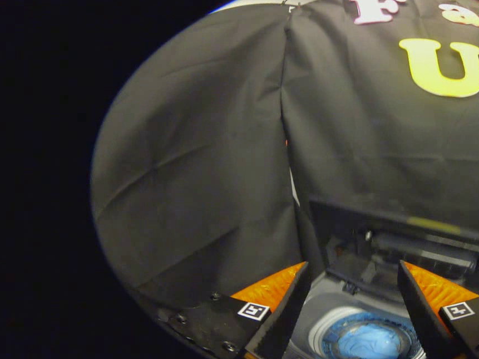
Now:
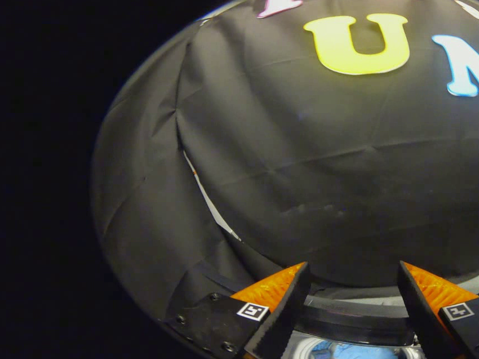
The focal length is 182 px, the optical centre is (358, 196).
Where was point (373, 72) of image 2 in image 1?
[454, 95]
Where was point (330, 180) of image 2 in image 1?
[403, 178]
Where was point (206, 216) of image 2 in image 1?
[286, 181]
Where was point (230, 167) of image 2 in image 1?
[321, 147]
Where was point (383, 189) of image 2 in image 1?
[444, 195]
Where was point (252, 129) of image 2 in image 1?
[349, 121]
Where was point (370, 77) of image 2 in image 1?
[452, 99]
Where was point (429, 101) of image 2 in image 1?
out of view
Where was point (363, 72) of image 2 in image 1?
[446, 94]
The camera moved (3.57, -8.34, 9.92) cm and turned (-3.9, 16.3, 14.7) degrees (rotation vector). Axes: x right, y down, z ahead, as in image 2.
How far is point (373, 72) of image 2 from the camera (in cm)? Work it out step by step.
In image 1: (454, 95)
Lens distortion: too large to triangulate
Depth by eye: about 40.9 cm
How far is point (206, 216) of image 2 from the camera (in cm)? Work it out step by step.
In image 1: (286, 181)
Lens distortion: too large to triangulate
Depth by eye: about 44.0 cm
